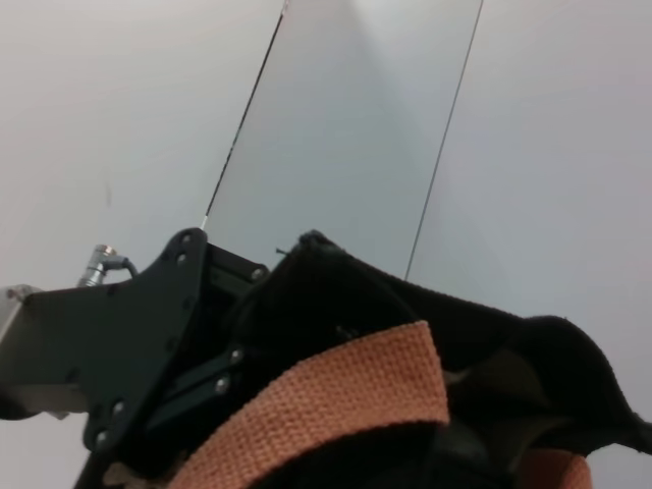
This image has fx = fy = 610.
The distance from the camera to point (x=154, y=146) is 901 mm.
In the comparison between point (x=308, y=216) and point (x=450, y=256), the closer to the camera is point (x=450, y=256).
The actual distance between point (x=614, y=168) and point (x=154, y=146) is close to 611 mm.
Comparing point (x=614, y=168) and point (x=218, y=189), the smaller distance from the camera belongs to point (x=614, y=168).
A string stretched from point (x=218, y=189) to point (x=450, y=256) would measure 440 mm.
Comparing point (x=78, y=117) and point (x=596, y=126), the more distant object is point (x=78, y=117).
